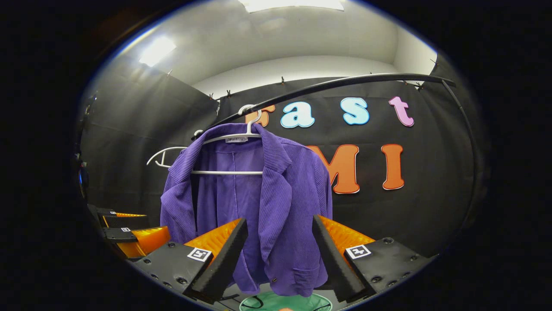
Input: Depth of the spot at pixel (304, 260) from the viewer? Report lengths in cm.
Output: The camera is separated from the spot at pixel (304, 260) by 24.1 centimeters.
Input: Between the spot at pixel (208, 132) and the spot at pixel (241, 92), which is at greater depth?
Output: Depth comparison of the spot at pixel (208, 132) and the spot at pixel (241, 92): the farther is the spot at pixel (241, 92).
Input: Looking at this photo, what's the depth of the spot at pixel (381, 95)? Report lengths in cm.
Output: The range from the camera to the spot at pixel (381, 95) is 81.1 centimeters.
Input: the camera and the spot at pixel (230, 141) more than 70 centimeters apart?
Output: no
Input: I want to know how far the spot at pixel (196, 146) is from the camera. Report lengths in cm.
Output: Along the camera's viewing axis, the spot at pixel (196, 146) is 26.6 centimeters out.
